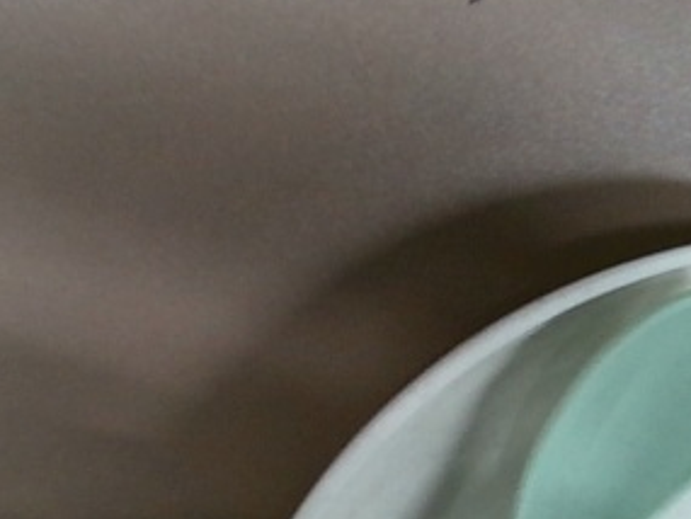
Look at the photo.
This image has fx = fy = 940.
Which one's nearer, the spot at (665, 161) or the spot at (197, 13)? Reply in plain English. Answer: It's the spot at (197, 13).
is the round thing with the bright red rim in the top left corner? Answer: no, its rim is whitish and it's at the bottom right
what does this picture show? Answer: a close-up of a brownish-grey surface with part of a round, pale-rimmed object that has a green area inside it, casting a soft shadow.
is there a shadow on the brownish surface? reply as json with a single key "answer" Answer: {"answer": "yes"}
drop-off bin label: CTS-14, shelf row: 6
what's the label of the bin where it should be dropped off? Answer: CTS-14
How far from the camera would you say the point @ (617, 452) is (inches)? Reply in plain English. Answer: It's roughly 7.0 inches from the lens.
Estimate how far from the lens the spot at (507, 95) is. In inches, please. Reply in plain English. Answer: The depth is 6.8 inches.
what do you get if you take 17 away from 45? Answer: 28
